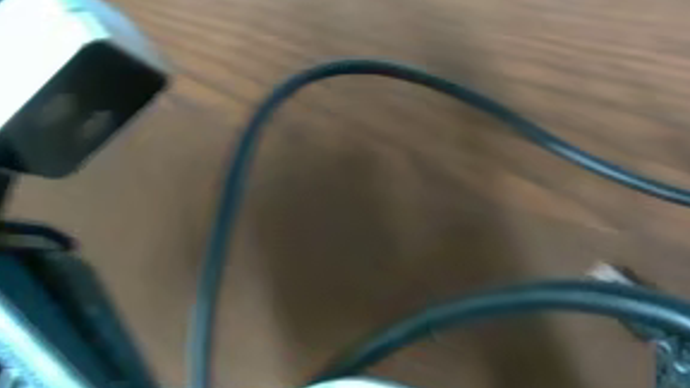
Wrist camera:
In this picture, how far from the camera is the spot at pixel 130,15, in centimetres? About 53.8 cm
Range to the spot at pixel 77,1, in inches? About 6.7 in
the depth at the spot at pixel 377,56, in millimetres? About 420 mm
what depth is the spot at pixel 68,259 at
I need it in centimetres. About 20.4 cm
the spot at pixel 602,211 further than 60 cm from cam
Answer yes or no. No
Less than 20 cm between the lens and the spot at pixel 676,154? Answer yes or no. No
